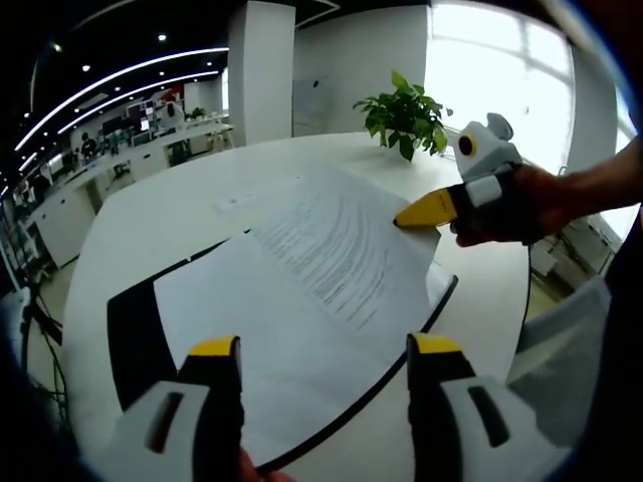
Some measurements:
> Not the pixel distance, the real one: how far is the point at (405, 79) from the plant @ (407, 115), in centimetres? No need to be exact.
around 20 cm
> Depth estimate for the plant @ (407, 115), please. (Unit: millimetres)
around 664 mm
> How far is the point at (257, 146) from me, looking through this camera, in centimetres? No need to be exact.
around 93 cm
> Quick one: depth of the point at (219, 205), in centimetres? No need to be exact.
around 44 cm
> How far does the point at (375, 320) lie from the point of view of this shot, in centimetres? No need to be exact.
around 22 cm
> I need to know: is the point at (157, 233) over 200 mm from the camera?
yes
